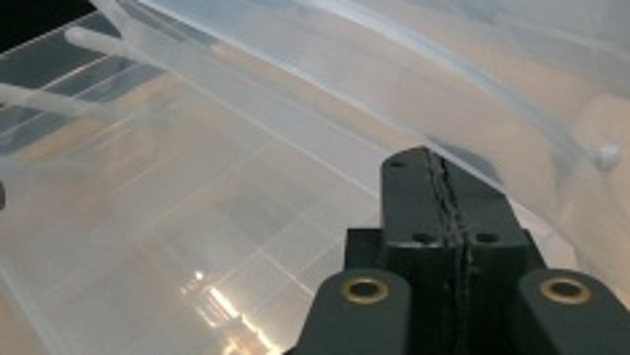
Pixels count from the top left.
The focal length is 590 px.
[request] Measure the straight-line distance from the spot at pixel [547, 310] to the spot at pixel [351, 326]. Report lengths in centimetres. Reply in plain English.
[reply] The Euclidean distance from the spot at pixel [547, 310] to the spot at pixel [351, 326] measures 2.3cm.
[request] distance camera the spot at pixel [494, 299]
Report lengths in centimetres. Reply in plain English.
[reply] The photo places the spot at pixel [494, 299] at a depth of 7.7cm.
[request] Could you tell me how far apart the spot at pixel [448, 291] and the spot at pixel [469, 342] really are in centimetres? Reply in plain English.
[reply] Straight-line distance, the spot at pixel [448, 291] to the spot at pixel [469, 342]: 0.8cm.
[request] How much distance separates the camera from the spot at pixel [547, 310] in centimetres? Reply in plain English.
[reply] The range from the camera to the spot at pixel [547, 310] is 6.5cm.
